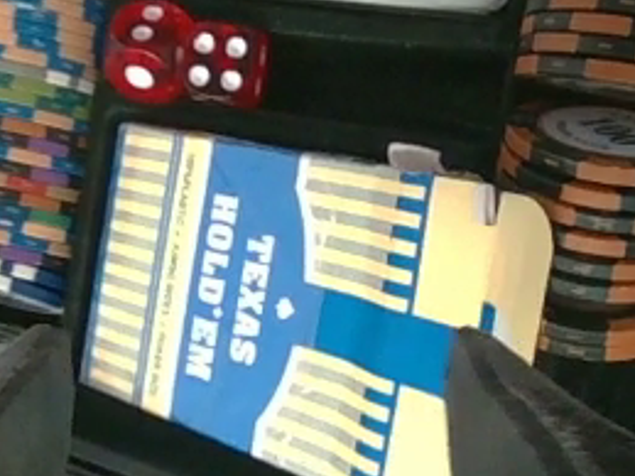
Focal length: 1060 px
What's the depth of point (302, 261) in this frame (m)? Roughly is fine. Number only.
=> 0.22
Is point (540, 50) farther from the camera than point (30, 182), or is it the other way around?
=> point (30, 182)
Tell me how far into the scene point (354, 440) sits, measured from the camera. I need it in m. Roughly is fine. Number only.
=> 0.21
